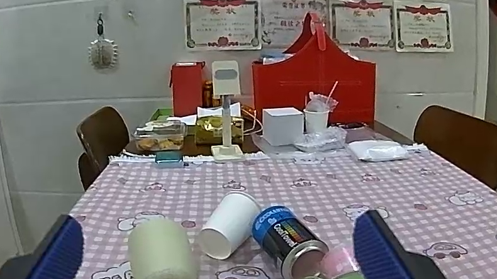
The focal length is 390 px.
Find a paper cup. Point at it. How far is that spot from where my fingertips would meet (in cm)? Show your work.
Where the fingertips would meet: at (215, 214), depth: about 13.1 cm
Paper cup: at (229, 227), depth: about 50.8 cm
Ahead = object depth - fingertip depth = 50.8 - 13.1 = 37.7 cm
Right of the fingertips: about 1.7 cm
Down from the fingertips: about 12.0 cm
Distance = sqrt(ahead^2 + right^2 + down^2) = sqrt(37.7^2 + 1.7^2 + 12.0^2) = 39.6 cm
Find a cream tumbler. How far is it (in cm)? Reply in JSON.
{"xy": [162, 262], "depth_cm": 39.7}
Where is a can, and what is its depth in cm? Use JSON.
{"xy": [284, 239], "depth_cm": 44.9}
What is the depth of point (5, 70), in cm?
142.9
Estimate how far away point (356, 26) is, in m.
1.396
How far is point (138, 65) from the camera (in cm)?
142.9
